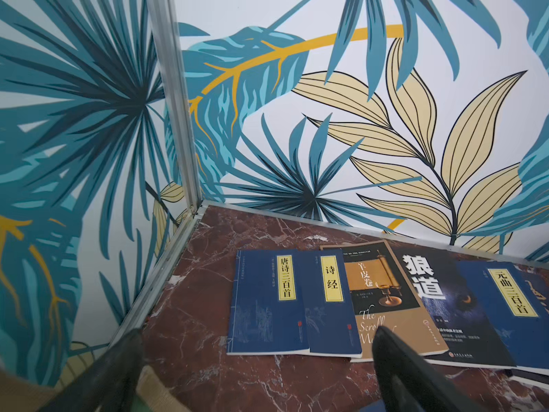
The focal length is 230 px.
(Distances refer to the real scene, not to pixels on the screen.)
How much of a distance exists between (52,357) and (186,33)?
0.507 metres

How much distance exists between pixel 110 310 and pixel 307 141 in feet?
1.557

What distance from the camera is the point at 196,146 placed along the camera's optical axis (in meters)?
0.534

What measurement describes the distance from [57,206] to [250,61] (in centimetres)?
36.5

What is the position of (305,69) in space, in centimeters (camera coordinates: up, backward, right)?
(22.8, -41.4, 5.3)

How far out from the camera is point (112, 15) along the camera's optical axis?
0.292m

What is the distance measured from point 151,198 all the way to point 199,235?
129mm

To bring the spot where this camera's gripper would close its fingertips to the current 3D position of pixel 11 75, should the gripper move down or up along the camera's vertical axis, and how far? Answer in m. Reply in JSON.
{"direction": "up", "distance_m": 0.163}

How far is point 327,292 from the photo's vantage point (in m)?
0.434

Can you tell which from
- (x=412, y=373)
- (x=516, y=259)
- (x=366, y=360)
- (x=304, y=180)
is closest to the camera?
(x=412, y=373)

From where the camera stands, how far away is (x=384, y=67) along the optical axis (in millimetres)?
402

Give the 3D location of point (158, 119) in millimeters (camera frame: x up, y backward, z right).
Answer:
(157, -431, -227)

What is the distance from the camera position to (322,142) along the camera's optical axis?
491 mm

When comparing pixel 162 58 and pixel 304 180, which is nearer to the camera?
pixel 162 58

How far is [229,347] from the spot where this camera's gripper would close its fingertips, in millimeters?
315

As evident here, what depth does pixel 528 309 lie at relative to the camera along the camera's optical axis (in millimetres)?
434

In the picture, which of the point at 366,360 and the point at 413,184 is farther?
the point at 413,184

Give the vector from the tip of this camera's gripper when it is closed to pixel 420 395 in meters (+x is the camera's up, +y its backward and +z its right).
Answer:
(-0.002, 0.024, 0.050)

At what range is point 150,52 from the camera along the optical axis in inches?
14.93

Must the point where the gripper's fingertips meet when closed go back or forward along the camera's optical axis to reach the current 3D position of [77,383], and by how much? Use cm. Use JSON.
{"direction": "back", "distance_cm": 3.3}

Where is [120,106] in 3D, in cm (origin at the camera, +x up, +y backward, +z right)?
(14.1, -33.1, -23.3)

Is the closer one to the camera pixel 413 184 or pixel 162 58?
pixel 162 58

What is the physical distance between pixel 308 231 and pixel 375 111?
0.275 metres

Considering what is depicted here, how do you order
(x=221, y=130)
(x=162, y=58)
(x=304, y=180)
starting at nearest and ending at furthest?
(x=162, y=58) → (x=221, y=130) → (x=304, y=180)

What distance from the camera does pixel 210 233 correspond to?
20.67 inches

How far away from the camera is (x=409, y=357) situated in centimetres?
7.7

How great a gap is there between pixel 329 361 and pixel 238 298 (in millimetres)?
174
